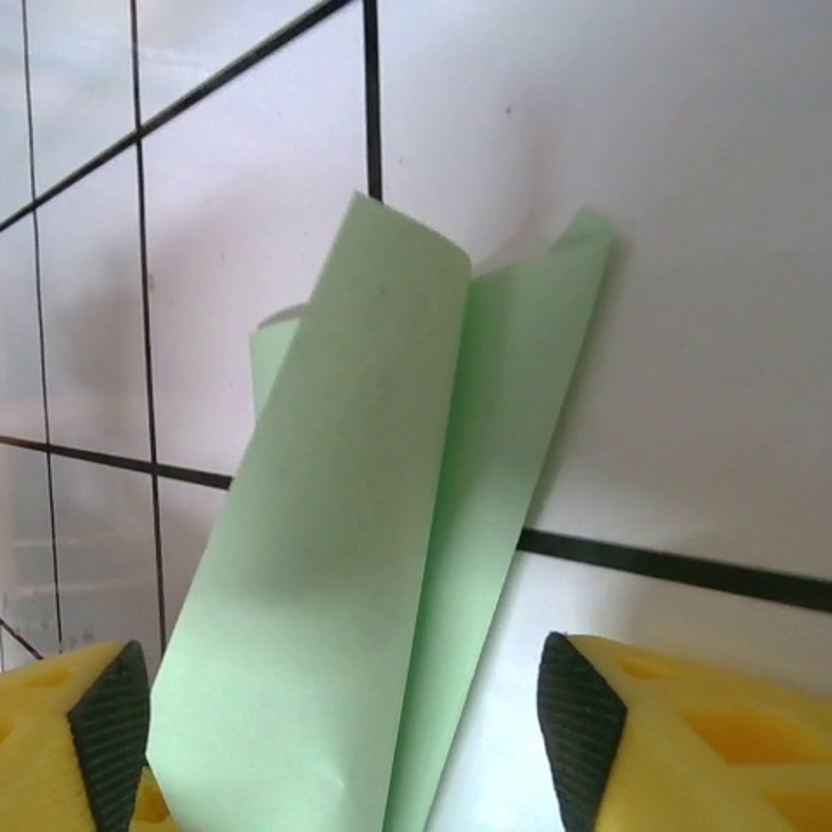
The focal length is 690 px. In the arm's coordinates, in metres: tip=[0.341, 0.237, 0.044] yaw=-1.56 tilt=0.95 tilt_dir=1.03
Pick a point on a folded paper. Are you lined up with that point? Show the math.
Folded paper: at (364, 571)
Where the gripper would land if lowered straight down: (489, 626)
Offset right in the image: about -0.008 m
Offset up in the image: about 0.012 m
Image right, in the arm's axes = (cos(yaw), sin(yaw)) = (cos(-1.56), sin(-1.56)) = (0.011, -1.000)
Image up, in the arm's axes = (-sin(yaw), cos(yaw)) = (1.000, 0.011)
Move = offset right * image right + offset up * image up = -0.008 * (0.011, -1.000) + 0.012 * (1.000, 0.011) = (0.012, 0.008) m
Goal = tip + move = (0.341, 0.237) + (0.012, 0.008) = (0.353, 0.245) m
Length of the move = sqrt(0.012^2 + 0.008^2) = 0.014 m
Lined up (within 0.02 m)? 0.014 < 0.02, so yes
